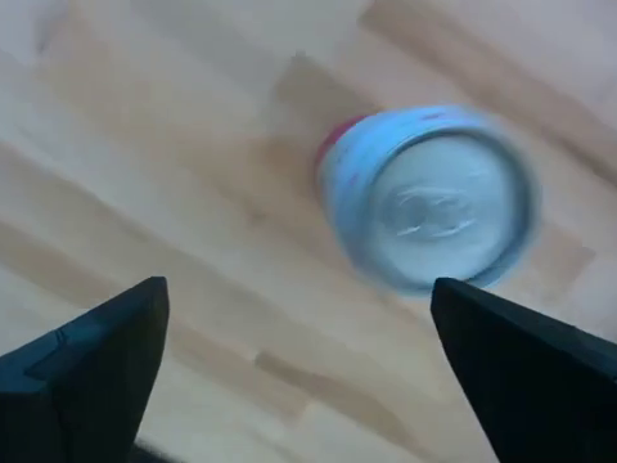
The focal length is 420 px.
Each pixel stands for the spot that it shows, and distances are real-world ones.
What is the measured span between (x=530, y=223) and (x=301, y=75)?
149mm

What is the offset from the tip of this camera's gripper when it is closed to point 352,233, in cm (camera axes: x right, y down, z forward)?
(1.3, -1.7, 2.8)

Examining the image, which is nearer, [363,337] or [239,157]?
[239,157]

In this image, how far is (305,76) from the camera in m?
0.235

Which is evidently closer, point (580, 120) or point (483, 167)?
point (483, 167)

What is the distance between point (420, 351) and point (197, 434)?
16.4 centimetres

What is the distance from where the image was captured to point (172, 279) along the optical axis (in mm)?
261

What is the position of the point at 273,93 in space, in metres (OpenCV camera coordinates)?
(-0.020, -0.078, 0.236)

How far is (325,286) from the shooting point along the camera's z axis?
266mm

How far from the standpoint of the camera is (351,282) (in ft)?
0.874

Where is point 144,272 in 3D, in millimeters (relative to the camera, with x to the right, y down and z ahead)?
(-104, 26, 258)

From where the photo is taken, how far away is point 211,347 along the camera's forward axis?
27.3 centimetres

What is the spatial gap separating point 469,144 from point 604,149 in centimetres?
17.4

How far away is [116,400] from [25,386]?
0.077 feet

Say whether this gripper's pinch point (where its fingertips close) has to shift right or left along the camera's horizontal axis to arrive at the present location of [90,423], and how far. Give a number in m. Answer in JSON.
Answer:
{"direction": "left", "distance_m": 0.037}

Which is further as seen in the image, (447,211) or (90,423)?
(447,211)

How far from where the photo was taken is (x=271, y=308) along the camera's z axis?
0.880ft

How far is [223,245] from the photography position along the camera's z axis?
257 millimetres

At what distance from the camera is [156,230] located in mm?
252

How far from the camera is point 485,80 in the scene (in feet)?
0.790

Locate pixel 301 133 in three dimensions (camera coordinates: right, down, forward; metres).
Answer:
(-0.005, -0.057, 0.242)

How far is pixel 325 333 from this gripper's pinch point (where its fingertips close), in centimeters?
17.2

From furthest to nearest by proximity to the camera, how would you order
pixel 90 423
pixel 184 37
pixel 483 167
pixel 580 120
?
pixel 580 120 → pixel 184 37 → pixel 483 167 → pixel 90 423

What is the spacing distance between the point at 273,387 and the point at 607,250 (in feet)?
0.740

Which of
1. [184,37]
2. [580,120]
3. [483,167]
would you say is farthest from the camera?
[580,120]

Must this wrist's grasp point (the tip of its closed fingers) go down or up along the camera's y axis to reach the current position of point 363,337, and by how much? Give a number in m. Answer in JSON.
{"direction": "down", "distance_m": 0.051}

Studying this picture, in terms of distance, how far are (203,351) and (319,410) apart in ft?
0.292
